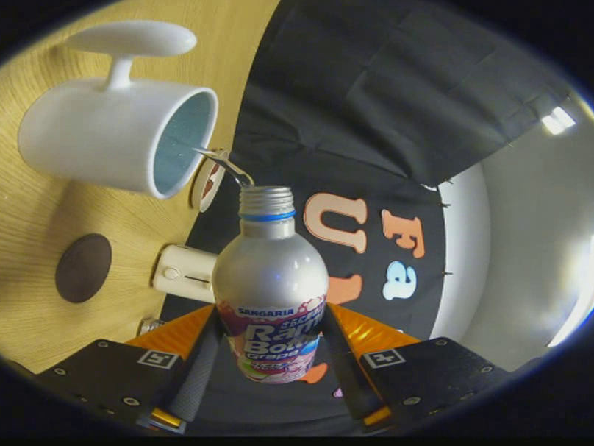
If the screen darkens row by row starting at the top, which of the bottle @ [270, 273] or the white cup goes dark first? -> the white cup
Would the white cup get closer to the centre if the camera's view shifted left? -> yes
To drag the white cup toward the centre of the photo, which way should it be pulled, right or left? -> right
